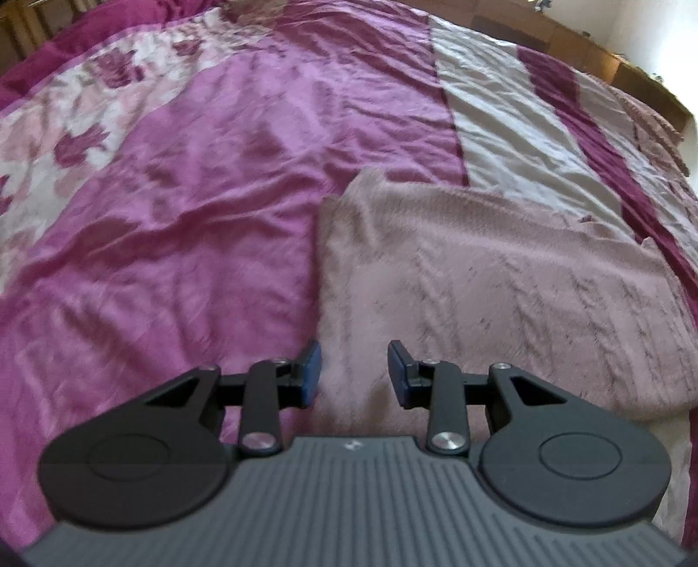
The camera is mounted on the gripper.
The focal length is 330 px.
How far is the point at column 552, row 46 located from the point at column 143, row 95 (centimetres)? About 248.8 cm apart.
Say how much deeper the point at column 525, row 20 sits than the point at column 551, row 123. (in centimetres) Roughly 99.9 cm.
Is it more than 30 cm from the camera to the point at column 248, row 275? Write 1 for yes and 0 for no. 0
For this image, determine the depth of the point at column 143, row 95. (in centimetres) Depth: 38.6 cm.
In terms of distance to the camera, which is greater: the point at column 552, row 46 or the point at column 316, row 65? The more distant is the point at column 552, row 46.
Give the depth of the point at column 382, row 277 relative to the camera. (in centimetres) 22.7 cm.
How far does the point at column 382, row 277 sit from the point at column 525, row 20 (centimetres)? Estimated: 242.7 cm.
